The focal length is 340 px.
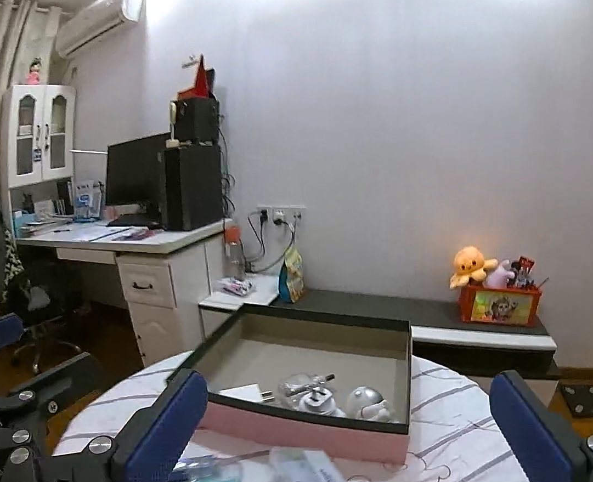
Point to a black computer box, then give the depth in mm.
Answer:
(194,187), 1383 mm

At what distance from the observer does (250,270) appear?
1656mm

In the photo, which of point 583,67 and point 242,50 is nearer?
point 583,67

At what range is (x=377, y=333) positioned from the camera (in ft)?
1.589

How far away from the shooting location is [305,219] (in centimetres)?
152.5

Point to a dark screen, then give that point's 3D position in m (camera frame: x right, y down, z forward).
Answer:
(134, 176), at (-0.866, -0.353, 1.629)

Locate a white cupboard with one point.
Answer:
(43, 132)

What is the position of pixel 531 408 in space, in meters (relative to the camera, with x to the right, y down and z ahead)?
(0.064, 0.045, 0.068)

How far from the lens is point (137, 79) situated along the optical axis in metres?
1.712

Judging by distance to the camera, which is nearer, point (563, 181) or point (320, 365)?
point (320, 365)

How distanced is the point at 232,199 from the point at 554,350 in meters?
1.544

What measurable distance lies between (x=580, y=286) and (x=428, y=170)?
91.1 cm

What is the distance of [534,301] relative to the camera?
1.060 meters

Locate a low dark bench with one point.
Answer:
(408, 313)

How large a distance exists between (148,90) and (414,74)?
143.0 cm

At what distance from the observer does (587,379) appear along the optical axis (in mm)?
1149

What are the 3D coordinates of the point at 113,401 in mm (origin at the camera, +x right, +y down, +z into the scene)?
(-255, 202, 369)

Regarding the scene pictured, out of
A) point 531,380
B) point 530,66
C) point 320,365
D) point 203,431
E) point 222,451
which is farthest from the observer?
point 530,66

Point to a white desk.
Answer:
[156, 253]

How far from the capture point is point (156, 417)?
0.077 m

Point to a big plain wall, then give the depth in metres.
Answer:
[463, 149], 1.237 metres

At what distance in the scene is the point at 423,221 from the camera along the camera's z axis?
135.3cm

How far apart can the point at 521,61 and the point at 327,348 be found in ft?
4.672
